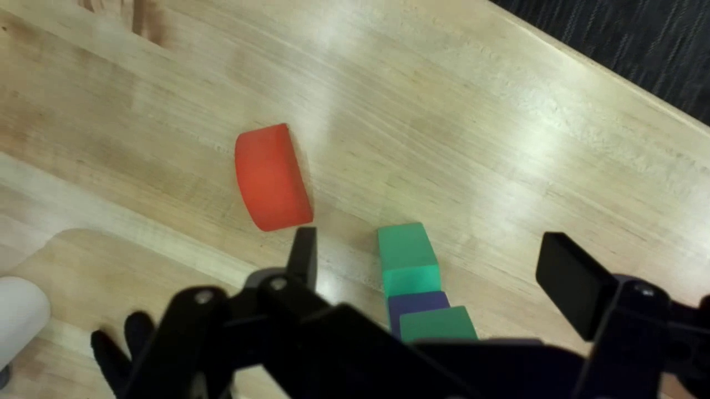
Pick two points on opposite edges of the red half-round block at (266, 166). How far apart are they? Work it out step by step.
Real size ≈ 7.7 cm
Endpoints: (255, 129), (285, 228)
Apparent size = √((285 − 255)² + (228 − 129)²) = 103 px
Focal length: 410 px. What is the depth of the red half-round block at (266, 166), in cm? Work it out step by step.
Distance from the camera = focal length × real size / apparent size = 410 × 7.7 / 103 = 30.7 cm
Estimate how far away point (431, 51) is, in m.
0.293
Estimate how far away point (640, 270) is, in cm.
33.9
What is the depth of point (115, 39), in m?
0.297
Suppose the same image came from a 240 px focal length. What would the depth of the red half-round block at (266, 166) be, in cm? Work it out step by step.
Distance from the camera = focal length × real size / apparent size = 240 × 7.7 / 103 = 17.9 cm
